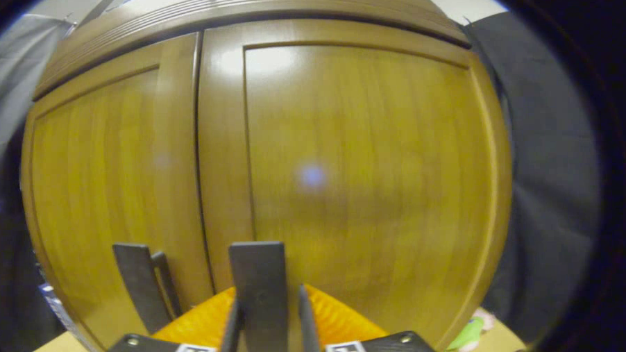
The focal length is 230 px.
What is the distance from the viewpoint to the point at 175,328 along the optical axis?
0.065 m

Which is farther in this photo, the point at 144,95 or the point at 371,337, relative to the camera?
the point at 144,95

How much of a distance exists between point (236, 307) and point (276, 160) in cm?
10.4

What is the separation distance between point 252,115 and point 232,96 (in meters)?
0.021

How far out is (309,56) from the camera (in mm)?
139

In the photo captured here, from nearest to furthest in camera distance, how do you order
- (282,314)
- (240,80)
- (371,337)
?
(371,337) → (282,314) → (240,80)

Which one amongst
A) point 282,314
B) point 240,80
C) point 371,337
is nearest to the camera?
point 371,337

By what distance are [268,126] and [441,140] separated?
0.129m

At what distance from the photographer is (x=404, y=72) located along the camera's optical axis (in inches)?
5.85

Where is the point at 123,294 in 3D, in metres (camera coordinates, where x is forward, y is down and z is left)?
(0.118, 0.121, 0.166)

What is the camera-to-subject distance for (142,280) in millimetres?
97

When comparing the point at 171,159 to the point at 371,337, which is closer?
the point at 371,337

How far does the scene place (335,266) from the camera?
0.466 ft

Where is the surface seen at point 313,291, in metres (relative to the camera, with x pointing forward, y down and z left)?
(0.126, 0.084, -0.003)

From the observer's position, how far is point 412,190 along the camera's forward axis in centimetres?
14.8

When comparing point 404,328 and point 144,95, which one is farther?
point 404,328

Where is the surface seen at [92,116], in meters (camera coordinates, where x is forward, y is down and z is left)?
(0.114, -0.067, 0.182)

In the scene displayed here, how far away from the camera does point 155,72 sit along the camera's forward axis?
12.5 cm

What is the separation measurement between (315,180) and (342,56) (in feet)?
0.346

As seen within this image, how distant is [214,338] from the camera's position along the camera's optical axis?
0.214 ft

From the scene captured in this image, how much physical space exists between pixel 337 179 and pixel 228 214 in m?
0.074

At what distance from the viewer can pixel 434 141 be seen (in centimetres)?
15.1

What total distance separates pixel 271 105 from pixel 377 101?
73 millimetres
